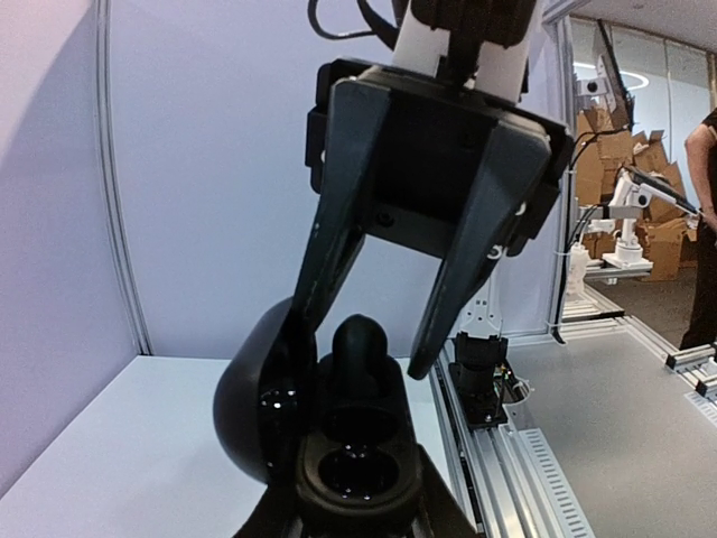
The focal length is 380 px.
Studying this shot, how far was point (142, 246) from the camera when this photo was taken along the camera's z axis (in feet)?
2.657

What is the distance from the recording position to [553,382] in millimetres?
648

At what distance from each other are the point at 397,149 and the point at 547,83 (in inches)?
29.80

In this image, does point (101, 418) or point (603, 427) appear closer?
point (603, 427)

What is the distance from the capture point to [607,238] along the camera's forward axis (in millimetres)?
1214

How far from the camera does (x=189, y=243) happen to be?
0.804 meters

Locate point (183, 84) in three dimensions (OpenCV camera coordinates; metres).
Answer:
(-0.374, -0.388, 0.708)

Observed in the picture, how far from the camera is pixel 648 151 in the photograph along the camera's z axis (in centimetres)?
316.0

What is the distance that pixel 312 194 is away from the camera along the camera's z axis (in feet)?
2.510

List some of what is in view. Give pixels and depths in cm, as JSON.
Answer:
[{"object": "open charging case", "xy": [355, 463], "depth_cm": 6.7}]

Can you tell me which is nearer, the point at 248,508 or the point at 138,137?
the point at 248,508

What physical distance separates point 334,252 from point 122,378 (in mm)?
866

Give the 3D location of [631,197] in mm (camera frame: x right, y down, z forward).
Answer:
(661, -157, 741)

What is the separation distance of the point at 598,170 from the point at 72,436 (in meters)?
4.002

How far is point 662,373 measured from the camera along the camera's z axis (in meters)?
0.596

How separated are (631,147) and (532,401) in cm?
394.9

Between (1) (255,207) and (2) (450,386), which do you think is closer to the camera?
(2) (450,386)

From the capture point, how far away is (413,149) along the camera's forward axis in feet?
0.435
